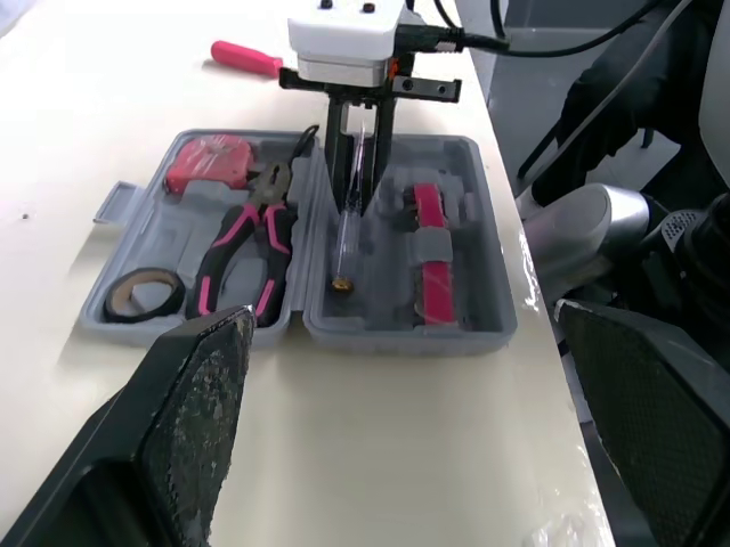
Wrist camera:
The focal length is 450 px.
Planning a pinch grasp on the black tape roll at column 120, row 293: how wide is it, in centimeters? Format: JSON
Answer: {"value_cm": 4.7}
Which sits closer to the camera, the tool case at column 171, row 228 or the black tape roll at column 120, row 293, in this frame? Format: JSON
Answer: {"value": "black tape roll"}
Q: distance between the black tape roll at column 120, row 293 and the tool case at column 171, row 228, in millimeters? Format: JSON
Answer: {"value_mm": 64}
